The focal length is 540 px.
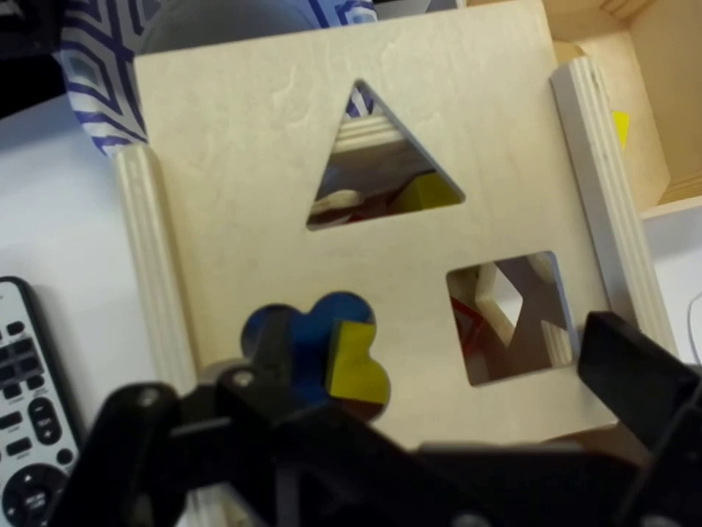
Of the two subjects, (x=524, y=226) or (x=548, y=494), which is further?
(x=524, y=226)

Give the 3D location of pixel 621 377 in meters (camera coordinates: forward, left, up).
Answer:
(0.141, -0.070, -0.029)

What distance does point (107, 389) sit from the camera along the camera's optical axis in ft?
0.856

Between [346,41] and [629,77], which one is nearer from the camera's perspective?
[346,41]

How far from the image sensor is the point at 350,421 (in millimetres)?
93

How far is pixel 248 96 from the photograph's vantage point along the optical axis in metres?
0.152

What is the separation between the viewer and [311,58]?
0.156 meters

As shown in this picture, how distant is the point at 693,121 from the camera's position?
0.930ft

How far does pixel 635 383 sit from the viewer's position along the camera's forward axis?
0.443 ft

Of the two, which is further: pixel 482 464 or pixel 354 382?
pixel 354 382

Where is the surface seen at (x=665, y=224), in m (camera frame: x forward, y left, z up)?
(0.314, -0.180, 0.022)

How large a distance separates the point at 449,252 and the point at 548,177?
0.126ft

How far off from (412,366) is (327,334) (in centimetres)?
2.6

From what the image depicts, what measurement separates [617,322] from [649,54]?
224 millimetres

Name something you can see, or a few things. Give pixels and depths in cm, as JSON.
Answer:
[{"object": "open wooden tray", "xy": [689, 84], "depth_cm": 28.2}, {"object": "lid", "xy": [389, 257], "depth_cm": 15.4}]

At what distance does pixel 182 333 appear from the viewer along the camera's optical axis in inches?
5.41

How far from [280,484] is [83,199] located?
0.224 meters

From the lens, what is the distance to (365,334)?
0.500ft
